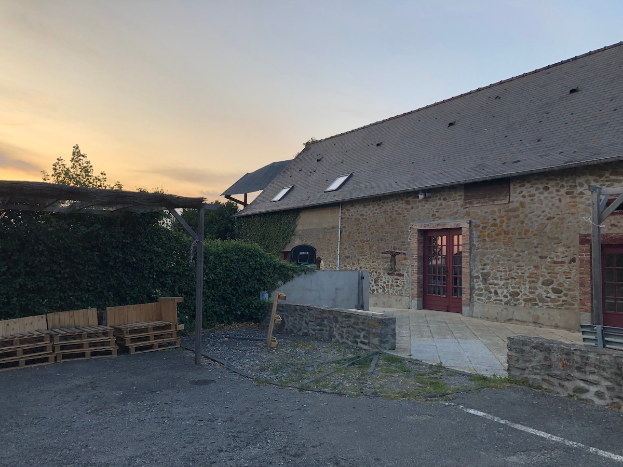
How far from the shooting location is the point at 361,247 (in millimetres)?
14375

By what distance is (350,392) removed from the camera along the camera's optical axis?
4.92 metres

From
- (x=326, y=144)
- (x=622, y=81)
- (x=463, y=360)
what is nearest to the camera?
(x=463, y=360)

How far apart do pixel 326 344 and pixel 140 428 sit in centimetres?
411

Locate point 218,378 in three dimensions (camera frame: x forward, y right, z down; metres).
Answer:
(5.53, -1.22, 1.89)

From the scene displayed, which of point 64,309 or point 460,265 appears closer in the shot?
point 64,309

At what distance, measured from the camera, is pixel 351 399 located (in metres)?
4.67

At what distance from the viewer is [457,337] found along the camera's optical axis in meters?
8.40

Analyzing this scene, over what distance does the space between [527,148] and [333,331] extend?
7151 millimetres

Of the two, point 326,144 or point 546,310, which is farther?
point 326,144

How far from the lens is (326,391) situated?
16.1ft

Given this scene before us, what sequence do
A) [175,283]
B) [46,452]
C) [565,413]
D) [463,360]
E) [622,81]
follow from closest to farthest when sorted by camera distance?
[46,452], [565,413], [463,360], [175,283], [622,81]

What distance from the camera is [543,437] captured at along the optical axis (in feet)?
12.1

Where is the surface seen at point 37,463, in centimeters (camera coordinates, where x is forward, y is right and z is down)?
(313, -203, 170)

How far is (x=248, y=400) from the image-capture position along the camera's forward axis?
4.62 m

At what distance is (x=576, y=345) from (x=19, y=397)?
244 inches

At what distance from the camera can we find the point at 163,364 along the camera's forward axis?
6203 millimetres

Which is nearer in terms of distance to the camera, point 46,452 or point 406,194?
point 46,452

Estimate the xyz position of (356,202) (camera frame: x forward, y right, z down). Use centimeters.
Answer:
(1447, 155, -106)

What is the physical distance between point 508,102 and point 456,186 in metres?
3.70

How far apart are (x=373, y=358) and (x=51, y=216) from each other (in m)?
5.68

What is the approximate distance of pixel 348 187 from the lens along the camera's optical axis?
15141mm

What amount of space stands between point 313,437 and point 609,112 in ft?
34.5
